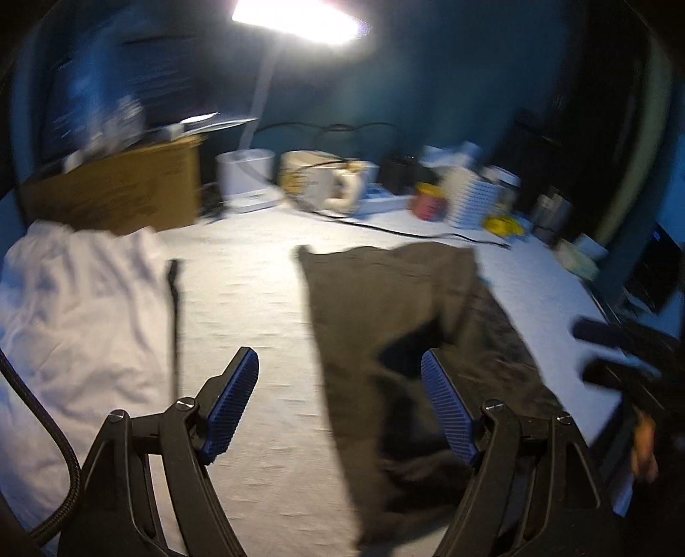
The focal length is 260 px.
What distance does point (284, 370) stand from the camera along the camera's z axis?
0.216 meters

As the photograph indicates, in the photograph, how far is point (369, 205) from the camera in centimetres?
44.0

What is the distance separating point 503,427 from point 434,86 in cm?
49.7

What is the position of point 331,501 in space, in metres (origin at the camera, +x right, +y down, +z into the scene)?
(-0.007, 0.159, 0.144)

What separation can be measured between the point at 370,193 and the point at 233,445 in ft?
1.419

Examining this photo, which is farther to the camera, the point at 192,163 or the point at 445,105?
the point at 445,105

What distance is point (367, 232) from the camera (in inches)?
15.97

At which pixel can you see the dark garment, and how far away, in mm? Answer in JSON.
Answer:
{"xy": [398, 308], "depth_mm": 278}

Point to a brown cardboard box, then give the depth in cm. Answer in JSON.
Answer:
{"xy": [128, 188], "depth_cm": 22.1}

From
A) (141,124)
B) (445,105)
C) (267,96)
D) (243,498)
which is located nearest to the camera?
(243,498)

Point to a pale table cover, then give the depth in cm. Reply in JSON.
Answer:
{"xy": [252, 300], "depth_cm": 26.2}

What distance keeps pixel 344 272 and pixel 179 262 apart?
0.654 feet

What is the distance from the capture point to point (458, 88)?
13.59 inches

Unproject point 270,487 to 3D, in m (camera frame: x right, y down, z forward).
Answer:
(-0.051, 0.146, 0.143)

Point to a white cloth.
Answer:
(81,308)

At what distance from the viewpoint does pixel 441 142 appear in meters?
0.440

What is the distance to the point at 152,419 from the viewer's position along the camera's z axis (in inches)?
2.43

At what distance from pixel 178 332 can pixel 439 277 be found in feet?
0.968

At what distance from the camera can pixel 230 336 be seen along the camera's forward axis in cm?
22.7

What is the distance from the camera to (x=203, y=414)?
0.218ft

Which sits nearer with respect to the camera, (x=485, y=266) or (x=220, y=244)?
(x=220, y=244)
